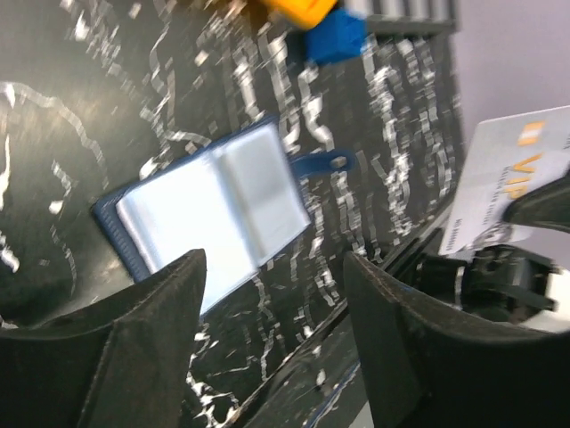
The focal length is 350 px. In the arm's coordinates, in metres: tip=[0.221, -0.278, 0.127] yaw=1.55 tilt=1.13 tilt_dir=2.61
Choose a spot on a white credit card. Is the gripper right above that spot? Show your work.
White credit card: pixel (519, 152)
Where the gripper would land: (163, 249)
Offset right in the picture ≈ 0.077 m
Offset up in the picture ≈ 0.049 m
Picture right, in the arm's axes = (cos(yaw), sin(yaw)) = (cos(1.55), sin(1.55)) = (0.021, 1.000)
Picture up, in the arm's axes = (-sin(yaw), cos(yaw)) = (-1.000, 0.021)
Move = offset right × picture right + offset up × picture up = 0.077 × (0.021, 1.000) + 0.049 × (-1.000, 0.021) = (-0.047, 0.078) m
Goal = tip + move = (0.221, -0.278) + (-0.047, 0.078) = (0.174, -0.200) m
Length of the move = √((-0.047)² + 0.078²) = 0.091 m
Lined up (within 0.02 m)? 0.091 ≥ 0.02, so no
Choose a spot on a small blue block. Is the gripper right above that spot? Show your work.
Small blue block: pixel (335, 40)
Where the gripper would land: (163, 249)
Offset right in the picture ≈ 0.131 m
Offset up in the picture ≈ 0.172 m
Picture right, in the arm's axes = (cos(yaw), sin(yaw)) = (cos(1.55), sin(1.55)) = (0.021, 1.000)
Picture up, in the arm's axes = (-sin(yaw), cos(yaw)) = (-1.000, 0.021)
Move = offset right × picture right + offset up × picture up = 0.131 × (0.021, 1.000) + 0.172 × (-1.000, 0.021) = (-0.169, 0.135) m
Goal = tip + move = (0.221, -0.278) + (-0.169, 0.135) = (0.052, -0.143) m
Length of the move = √((-0.169)² + 0.135²) = 0.216 m
Lined up (within 0.02 m)? 0.216 ≥ 0.02, so no
